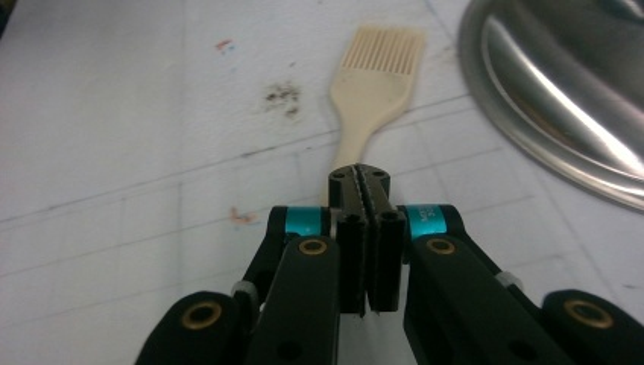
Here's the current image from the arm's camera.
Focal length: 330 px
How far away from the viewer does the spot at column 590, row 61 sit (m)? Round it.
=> From the viewpoint of this photo, the spot at column 590, row 61 is 0.12 m away.
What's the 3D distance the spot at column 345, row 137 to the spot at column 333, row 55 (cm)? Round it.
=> The vector from the spot at column 345, row 137 to the spot at column 333, row 55 has a length of 5 cm.
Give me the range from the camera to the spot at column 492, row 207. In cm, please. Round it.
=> Along the camera's viewing axis, the spot at column 492, row 207 is 11 cm out.
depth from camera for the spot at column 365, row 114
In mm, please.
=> The distance from the camera to the spot at column 365, row 114 is 133 mm.
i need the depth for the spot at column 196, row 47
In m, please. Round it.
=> The spot at column 196, row 47 appears at a camera distance of 0.17 m.
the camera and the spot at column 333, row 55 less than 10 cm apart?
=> no
